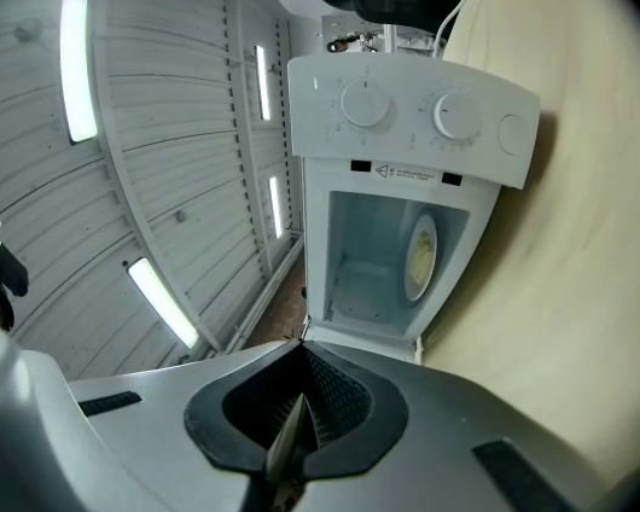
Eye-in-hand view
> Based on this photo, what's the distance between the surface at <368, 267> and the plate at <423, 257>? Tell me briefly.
About 26.3cm, straight-line.
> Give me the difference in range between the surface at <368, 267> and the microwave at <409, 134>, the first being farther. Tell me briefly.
By about 41.5cm.
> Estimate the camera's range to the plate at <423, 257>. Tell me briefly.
29.7cm, roughly.
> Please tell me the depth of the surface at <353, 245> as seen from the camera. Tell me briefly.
About 56.2cm from the camera.
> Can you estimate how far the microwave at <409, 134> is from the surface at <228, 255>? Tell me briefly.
Best guess: 300.8cm.
